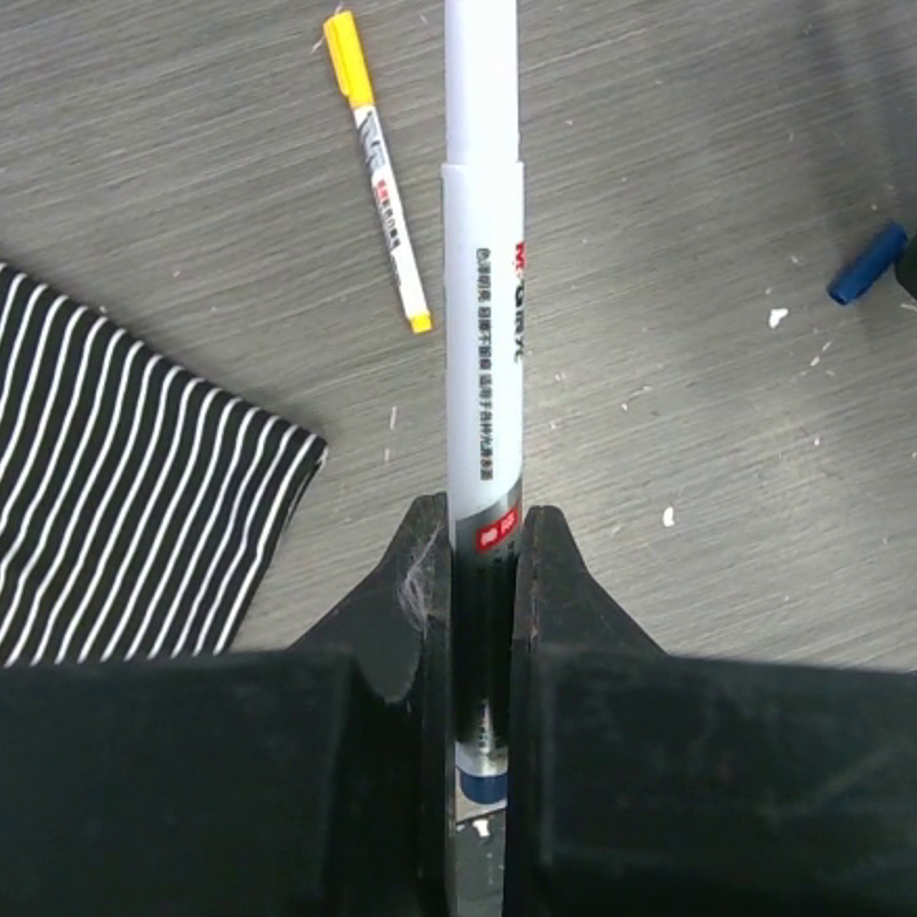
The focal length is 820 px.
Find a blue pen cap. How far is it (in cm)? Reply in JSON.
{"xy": [886, 249], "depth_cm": 37.4}
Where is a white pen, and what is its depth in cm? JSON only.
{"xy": [343, 34], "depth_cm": 34.6}
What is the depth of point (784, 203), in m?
0.38
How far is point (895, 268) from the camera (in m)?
0.38
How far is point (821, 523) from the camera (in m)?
0.39
